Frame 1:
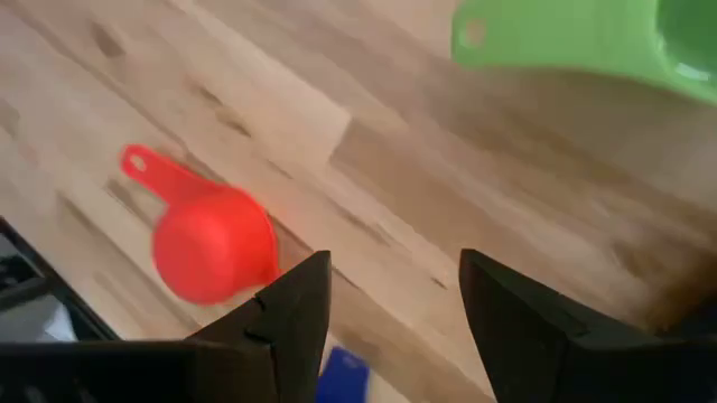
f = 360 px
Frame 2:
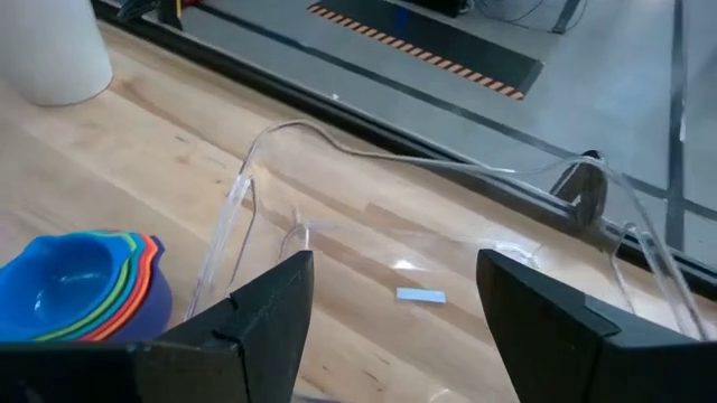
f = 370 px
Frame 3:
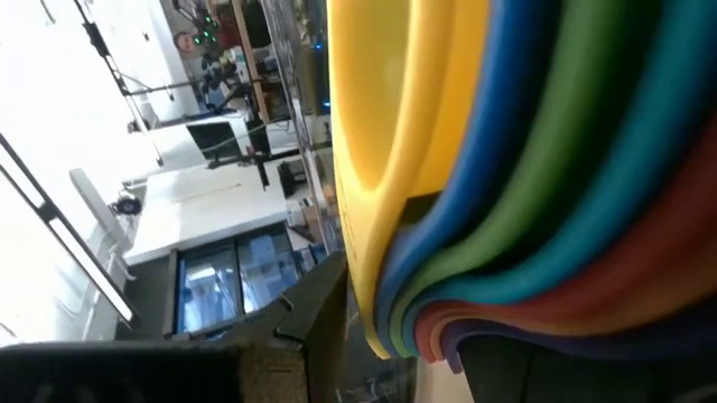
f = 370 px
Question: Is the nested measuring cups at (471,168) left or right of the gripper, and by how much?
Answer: Right: 0.3 cm.

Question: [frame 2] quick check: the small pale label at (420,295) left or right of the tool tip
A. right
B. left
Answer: A

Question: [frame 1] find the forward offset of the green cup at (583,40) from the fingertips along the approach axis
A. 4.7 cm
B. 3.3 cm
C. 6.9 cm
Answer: A

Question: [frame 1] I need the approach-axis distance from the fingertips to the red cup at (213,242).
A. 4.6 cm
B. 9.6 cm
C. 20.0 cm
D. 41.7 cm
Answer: B

